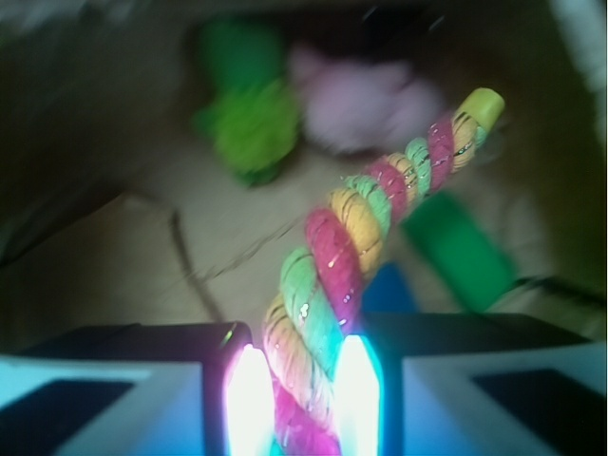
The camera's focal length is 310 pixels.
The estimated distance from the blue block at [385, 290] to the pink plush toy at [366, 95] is 9.4 centimeters.
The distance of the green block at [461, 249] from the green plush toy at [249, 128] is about 12.1 centimeters.
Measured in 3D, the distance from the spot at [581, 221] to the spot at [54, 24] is 22.5 centimeters.
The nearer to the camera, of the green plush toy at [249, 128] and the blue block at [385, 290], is the green plush toy.
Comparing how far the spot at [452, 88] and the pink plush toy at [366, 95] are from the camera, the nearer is the pink plush toy at [366, 95].
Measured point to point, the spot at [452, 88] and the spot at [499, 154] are 4.2 centimeters apart.
